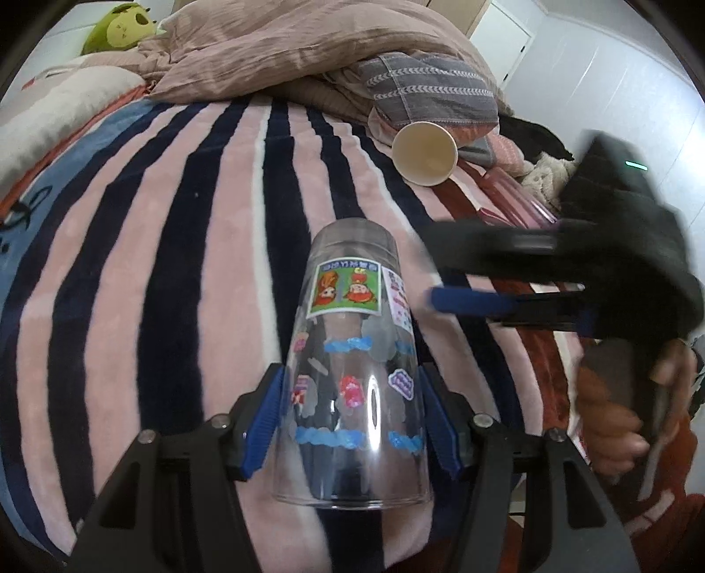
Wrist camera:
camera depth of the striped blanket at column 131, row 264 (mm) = 122
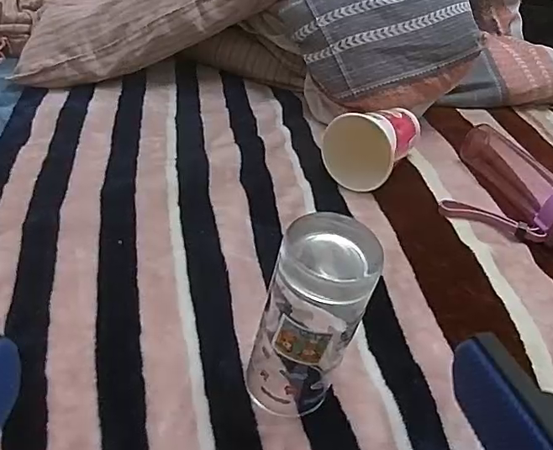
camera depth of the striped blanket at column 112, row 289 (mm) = 390
